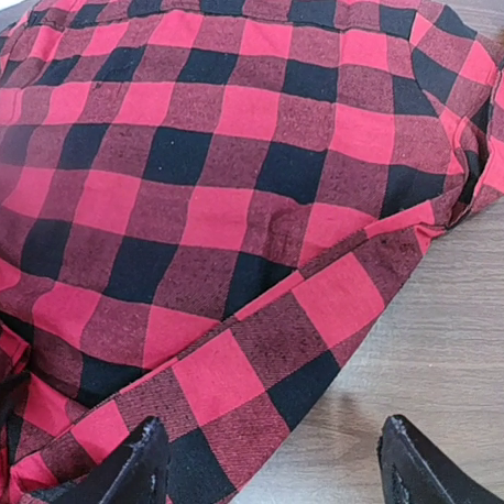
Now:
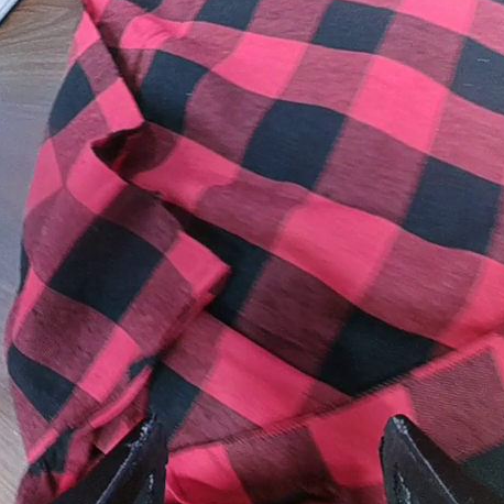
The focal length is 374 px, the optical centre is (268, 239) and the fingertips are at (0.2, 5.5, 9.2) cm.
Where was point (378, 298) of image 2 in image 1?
[89, 345]
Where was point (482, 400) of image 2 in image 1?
[168, 405]
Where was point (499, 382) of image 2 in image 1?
[180, 391]
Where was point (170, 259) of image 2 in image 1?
out of view
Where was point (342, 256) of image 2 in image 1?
[65, 321]
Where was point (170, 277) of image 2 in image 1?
[0, 354]
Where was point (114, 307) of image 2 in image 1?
out of view
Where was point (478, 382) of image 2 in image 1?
[163, 393]
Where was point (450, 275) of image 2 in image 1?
[129, 322]
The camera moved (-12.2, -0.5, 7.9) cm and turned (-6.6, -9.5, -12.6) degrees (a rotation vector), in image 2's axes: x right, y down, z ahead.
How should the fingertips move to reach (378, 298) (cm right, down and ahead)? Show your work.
In image 1: (89, 345)
Lens distortion: too large to triangulate
Depth: about 13.7 cm
Right of the camera: about 4.2 cm
Down from the camera: about 2.2 cm
From the fingertips = (right, down, depth) - fingertips = (4.2, 2.2, 13.7) - (0.2, 5.5, 9.2) = (4.0, -3.3, 4.5) cm
Is that point where the fingertips would close? no
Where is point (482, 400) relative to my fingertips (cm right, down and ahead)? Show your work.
In image 1: (168, 405)
Lens distortion: too large to triangulate
Depth: about 12.1 cm
Right of the camera: about 8.4 cm
Down from the camera: about 6.3 cm
From the fingertips = (right, down, depth) - fingertips = (8.4, 6.3, 12.1) - (0.2, 5.5, 9.2) = (8.2, 0.8, 2.9) cm
Is that point where the fingertips would close? no
